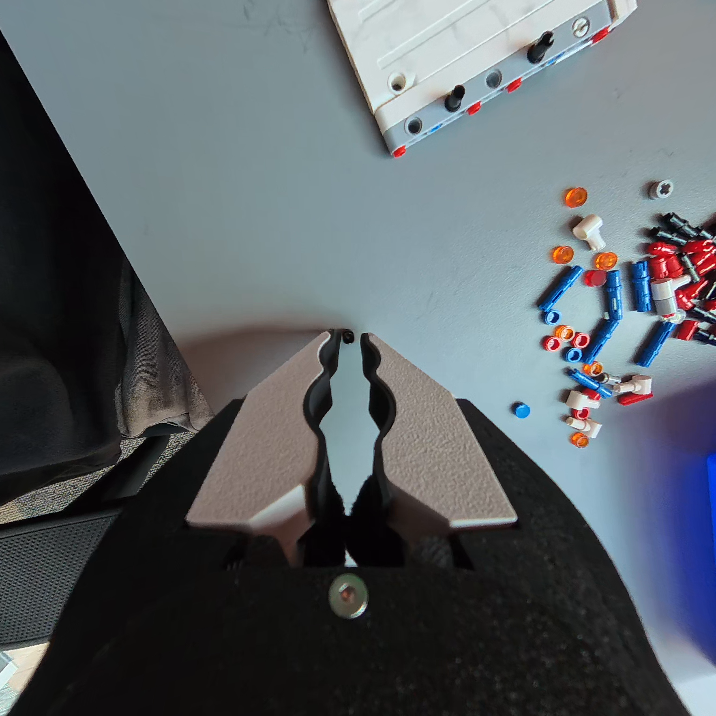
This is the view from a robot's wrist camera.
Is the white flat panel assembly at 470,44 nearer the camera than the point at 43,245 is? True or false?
True
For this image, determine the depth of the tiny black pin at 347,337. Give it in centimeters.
15.9 centimeters
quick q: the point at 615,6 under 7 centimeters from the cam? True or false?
False
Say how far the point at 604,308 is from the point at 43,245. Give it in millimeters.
327 millimeters
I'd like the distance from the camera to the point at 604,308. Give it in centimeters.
16.4 centimeters
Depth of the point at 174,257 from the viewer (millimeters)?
147 millimeters
